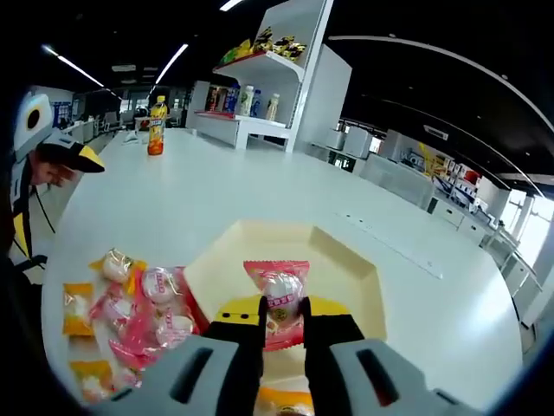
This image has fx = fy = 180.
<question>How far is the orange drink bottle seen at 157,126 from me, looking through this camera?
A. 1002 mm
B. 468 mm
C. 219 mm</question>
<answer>B.</answer>
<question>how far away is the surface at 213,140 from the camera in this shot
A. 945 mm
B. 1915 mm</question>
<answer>A.</answer>
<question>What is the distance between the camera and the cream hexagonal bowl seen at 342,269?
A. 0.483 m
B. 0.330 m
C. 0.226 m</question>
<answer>C.</answer>
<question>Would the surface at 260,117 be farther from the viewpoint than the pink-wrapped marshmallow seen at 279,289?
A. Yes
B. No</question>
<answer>A.</answer>
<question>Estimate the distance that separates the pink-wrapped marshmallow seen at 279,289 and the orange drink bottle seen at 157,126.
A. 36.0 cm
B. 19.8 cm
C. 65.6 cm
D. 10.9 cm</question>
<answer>C.</answer>
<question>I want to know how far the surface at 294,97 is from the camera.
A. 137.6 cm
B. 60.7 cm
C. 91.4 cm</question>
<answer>C.</answer>
